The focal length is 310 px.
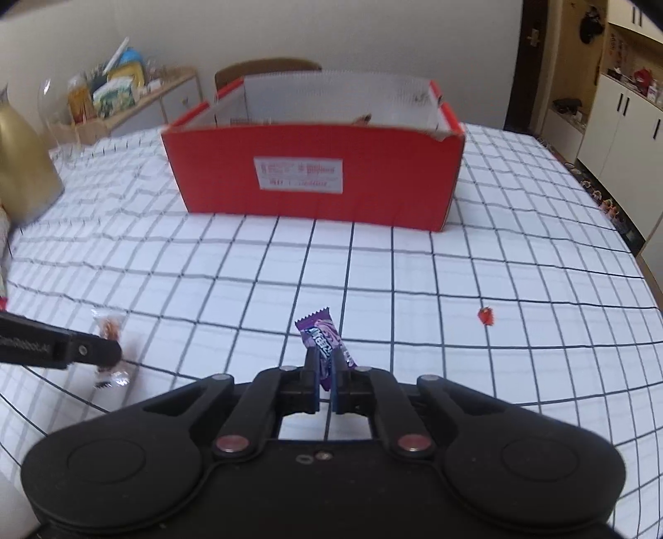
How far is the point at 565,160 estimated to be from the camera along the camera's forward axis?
5.917 feet

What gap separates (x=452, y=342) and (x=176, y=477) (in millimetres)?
204

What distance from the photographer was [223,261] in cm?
27.1

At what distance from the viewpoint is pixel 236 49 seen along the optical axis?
881 mm

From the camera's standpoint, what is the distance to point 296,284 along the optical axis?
0.818 ft

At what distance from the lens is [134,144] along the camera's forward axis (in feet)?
1.634

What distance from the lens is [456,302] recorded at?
0.230m

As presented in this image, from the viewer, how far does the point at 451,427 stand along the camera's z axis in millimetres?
63

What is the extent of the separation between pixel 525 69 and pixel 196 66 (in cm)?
270.8

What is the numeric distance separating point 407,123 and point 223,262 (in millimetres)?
314

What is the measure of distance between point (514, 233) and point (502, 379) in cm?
17.3

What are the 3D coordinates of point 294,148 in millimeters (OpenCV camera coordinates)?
(-25, -111, 236)

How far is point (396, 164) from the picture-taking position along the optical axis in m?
0.233

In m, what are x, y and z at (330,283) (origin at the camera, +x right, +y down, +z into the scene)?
(0.004, 0.001, 0.249)

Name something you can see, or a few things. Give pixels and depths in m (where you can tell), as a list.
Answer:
- open red cardboard box [315,178]: 0.259 m
- purple candy packet [321,338]: 0.150 m
- small red scrap [486,315]: 0.216 m
- gold jug [23,166]
- brown snack [110,328]: 0.185 m

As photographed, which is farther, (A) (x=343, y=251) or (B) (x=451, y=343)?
(A) (x=343, y=251)

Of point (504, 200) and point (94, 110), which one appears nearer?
point (504, 200)

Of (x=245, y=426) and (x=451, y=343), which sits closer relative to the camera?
(x=245, y=426)
